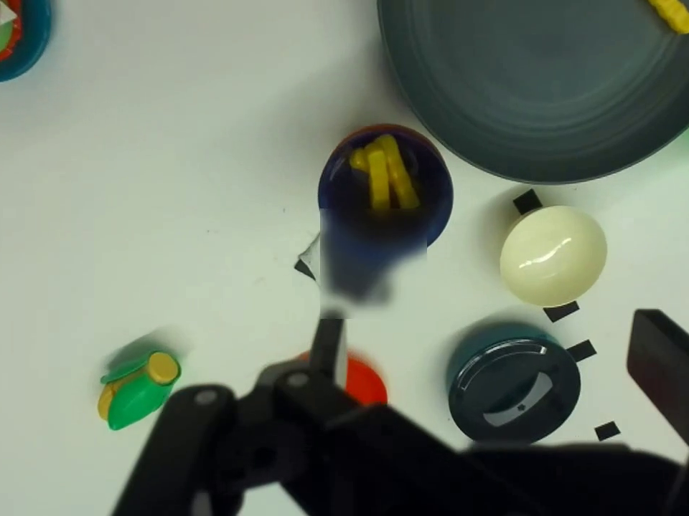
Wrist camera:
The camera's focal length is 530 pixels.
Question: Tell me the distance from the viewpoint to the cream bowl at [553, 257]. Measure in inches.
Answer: Its depth is about 15.9 inches.

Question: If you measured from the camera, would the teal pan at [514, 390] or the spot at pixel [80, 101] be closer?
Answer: The spot at pixel [80, 101], I think.

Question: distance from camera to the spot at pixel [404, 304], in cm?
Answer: About 43.6 centimeters from the camera.

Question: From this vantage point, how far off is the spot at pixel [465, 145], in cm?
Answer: Around 36.3 centimeters.

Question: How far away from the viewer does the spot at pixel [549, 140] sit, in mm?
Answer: Maybe 372 millimeters.

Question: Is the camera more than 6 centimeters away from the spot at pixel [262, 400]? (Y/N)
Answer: Y

